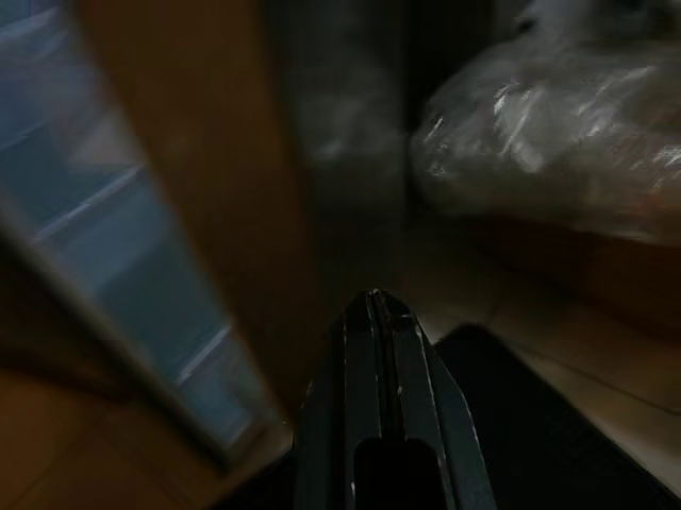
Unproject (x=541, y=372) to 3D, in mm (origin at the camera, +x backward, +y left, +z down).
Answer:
(-799, -379, 221)

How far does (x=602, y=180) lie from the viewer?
1.922ft

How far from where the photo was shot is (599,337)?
2.688 feet

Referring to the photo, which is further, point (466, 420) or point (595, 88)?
point (595, 88)

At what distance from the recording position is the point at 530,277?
2.912ft

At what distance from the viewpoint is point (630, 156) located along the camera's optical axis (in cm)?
56.5

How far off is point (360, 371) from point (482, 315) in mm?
843

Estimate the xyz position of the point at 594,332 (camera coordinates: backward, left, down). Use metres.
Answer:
(-0.825, -0.496, 0.150)

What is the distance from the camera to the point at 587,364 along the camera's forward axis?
79.5 centimetres

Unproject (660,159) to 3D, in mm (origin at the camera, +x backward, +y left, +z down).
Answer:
(-546, -415, -123)

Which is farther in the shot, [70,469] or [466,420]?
[70,469]

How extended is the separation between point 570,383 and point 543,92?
51.5 cm

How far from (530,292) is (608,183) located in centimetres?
34.3

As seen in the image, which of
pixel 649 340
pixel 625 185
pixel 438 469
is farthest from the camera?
pixel 649 340

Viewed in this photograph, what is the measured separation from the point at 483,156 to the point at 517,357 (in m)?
0.400

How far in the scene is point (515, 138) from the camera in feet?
2.081

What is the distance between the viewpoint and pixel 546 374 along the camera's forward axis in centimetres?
79.6

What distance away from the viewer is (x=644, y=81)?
0.569 metres

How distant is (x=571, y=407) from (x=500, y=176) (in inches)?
17.09

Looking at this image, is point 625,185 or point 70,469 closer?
point 625,185

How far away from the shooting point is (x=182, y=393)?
22.98 inches

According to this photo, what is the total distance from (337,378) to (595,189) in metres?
0.641

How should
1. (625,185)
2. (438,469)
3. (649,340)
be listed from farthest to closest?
(649,340) > (625,185) > (438,469)
